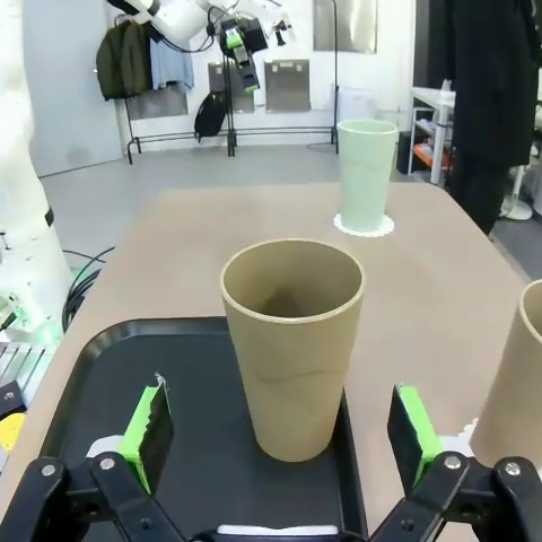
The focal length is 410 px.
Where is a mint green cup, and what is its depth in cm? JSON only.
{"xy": [367, 141], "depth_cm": 52.5}
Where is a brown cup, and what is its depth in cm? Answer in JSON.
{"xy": [291, 290], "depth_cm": 28.8}
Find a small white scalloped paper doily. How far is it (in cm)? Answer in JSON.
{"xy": [387, 225], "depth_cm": 63.1}
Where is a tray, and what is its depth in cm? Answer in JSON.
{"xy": [219, 480], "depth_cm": 29.2}
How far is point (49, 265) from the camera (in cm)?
63.2
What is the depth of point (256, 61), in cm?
342.4
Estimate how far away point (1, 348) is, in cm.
61.5
